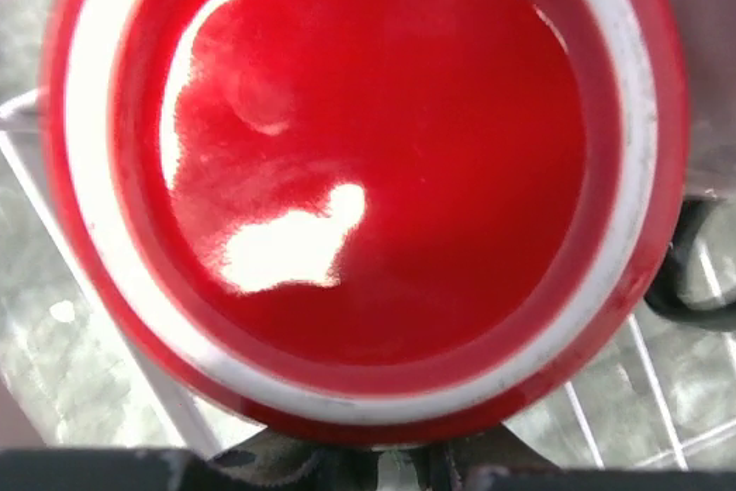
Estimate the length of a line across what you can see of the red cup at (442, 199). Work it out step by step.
Actual size ~ 7.7 cm
Edges: (56, 199), (680, 199)
Apparent size = 680 - 56 = 624 px
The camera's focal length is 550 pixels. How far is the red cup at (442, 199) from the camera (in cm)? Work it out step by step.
Distance from the camera = focal length * actual size / apparent size = 550 * 7.7 / 624 = 6.8 cm
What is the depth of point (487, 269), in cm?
7.4
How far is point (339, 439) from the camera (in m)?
0.076
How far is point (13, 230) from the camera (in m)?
0.194
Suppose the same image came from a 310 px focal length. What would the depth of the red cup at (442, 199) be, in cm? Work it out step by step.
Distance from the camera = focal length * actual size / apparent size = 310 * 7.7 / 624 = 3.8 cm
